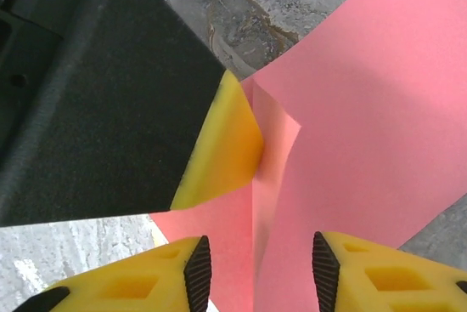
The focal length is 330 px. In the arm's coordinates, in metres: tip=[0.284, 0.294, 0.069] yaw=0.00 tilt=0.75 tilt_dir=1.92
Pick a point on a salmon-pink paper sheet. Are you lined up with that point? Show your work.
Salmon-pink paper sheet: pixel (402, 93)
Spot straight below the gripper: (298, 235)
Error right in the picture ≈ 0.048 m
Error up in the picture ≈ 0.058 m
Picture right, in the arm's axes = (cos(yaw), sin(yaw)) = (cos(0.00), sin(0.00)) = (1.000, 0.000)
Picture up, in the arm's axes = (-sin(yaw), cos(yaw)) = (0.000, 1.000)
Move = error right × picture right + error up × picture up = 0.048 × (1.000, 0.000) + 0.058 × (0.000, 1.000) = (0.048, 0.058) m
Goal = tip + move = (0.284, 0.294) + (0.048, 0.058) = (0.332, 0.352) m
Distance to move = √(0.048² + 0.058²) = 0.075 m
Lined up (within 0.02 m)? 0.075 ≥ 0.02, so no
